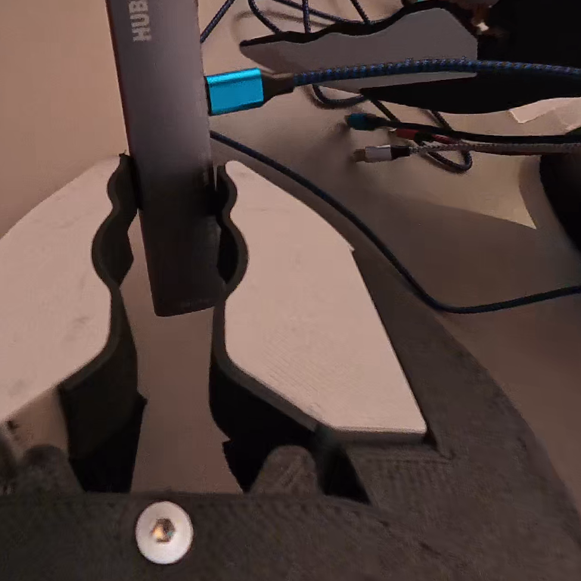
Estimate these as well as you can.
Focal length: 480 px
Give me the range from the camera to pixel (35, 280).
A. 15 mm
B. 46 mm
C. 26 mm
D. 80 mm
D.
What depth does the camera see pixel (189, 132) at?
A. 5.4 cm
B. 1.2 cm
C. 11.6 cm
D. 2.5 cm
C.
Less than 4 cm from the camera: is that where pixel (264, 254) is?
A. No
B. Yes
A.
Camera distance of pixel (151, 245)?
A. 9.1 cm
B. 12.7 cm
B.
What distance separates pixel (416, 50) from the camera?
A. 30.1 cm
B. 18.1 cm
B.
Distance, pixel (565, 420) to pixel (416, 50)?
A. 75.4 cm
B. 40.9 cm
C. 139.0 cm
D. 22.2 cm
D.
